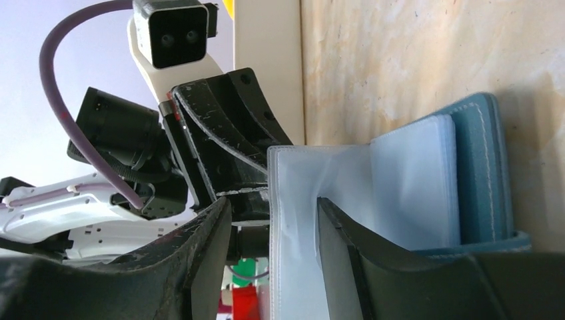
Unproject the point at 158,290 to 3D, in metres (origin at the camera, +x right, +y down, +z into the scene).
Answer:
(-0.025, 0.025, 0.057)

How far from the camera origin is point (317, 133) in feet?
0.966

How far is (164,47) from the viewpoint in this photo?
0.189m

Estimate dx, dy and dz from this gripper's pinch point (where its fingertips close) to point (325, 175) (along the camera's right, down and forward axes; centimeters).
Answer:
(2.6, -1.4, 0.1)

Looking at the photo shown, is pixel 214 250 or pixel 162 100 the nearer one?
pixel 214 250

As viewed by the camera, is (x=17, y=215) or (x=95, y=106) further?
(x=17, y=215)

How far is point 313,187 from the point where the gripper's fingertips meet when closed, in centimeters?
2.1

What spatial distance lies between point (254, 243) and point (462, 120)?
0.482 m

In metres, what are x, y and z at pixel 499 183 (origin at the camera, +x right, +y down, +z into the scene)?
(0.062, 0.006, 0.082)

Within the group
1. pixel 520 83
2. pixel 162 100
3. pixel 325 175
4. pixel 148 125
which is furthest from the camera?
pixel 148 125

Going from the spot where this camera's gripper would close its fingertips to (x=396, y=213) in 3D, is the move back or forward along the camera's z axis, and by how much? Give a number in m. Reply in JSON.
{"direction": "back", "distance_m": 0.022}

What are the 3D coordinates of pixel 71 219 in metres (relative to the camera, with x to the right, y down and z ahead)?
(-0.265, 0.073, 0.358)

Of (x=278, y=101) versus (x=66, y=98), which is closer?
(x=278, y=101)

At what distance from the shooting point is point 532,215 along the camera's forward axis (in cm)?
8.2

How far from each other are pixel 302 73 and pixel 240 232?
0.330 metres

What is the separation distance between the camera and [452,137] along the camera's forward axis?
0.312 ft

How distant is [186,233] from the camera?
0.306 ft

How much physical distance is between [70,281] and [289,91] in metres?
0.314

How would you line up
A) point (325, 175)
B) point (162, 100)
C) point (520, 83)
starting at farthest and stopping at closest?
1. point (162, 100)
2. point (325, 175)
3. point (520, 83)

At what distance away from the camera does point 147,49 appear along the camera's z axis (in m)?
0.187

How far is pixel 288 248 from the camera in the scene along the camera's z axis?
5.81 inches

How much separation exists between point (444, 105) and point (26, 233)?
0.484 meters

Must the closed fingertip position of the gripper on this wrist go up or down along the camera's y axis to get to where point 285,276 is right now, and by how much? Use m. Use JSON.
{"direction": "down", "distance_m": 0.038}

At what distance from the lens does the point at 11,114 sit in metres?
0.690

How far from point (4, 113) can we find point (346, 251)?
92.9 centimetres

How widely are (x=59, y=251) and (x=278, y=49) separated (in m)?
0.421

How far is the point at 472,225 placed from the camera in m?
0.090
